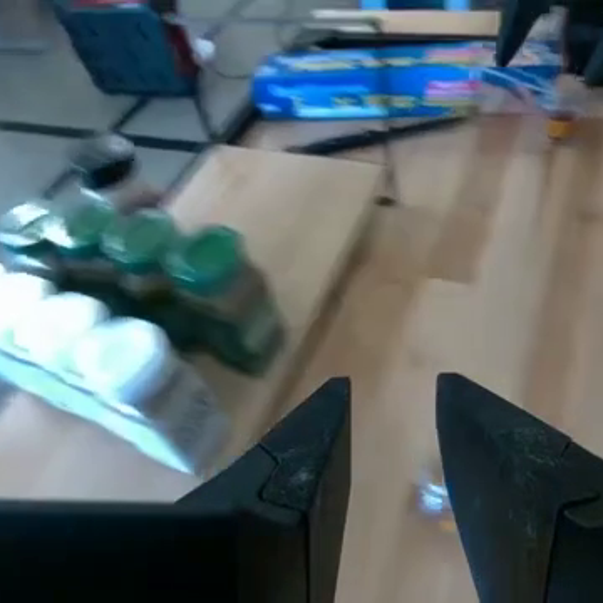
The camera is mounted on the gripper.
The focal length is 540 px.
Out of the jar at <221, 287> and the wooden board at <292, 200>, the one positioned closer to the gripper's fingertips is the jar.
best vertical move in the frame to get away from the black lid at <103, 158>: down
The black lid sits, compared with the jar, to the left in the photo.
